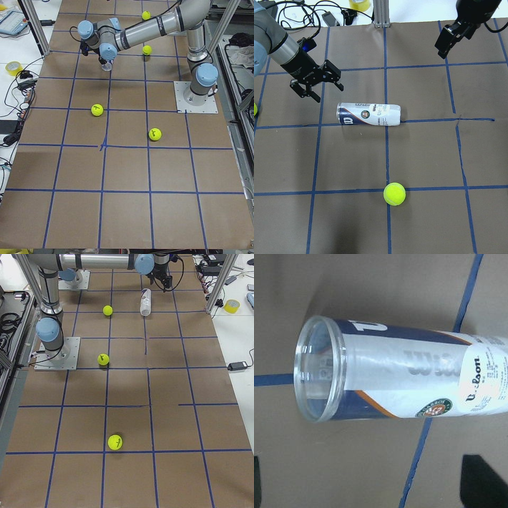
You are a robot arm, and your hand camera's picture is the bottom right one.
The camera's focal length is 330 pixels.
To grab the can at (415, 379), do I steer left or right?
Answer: right
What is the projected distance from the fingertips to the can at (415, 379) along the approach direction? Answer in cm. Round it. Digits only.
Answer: 9
